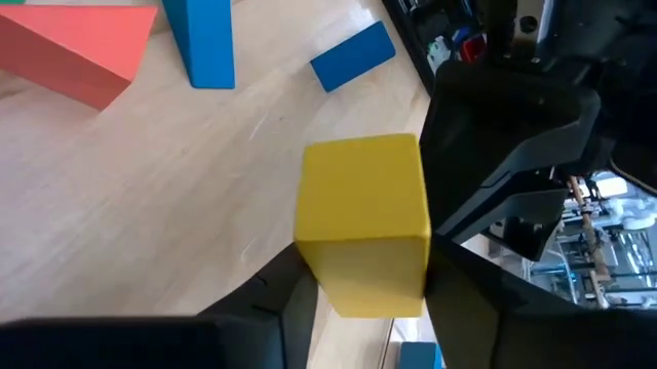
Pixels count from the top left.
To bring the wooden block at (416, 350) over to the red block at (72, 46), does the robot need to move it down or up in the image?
up

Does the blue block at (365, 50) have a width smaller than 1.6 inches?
yes

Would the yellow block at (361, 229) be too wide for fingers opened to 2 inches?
no

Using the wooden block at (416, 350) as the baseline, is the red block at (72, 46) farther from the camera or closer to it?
closer

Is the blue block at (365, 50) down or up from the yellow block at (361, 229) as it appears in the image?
up

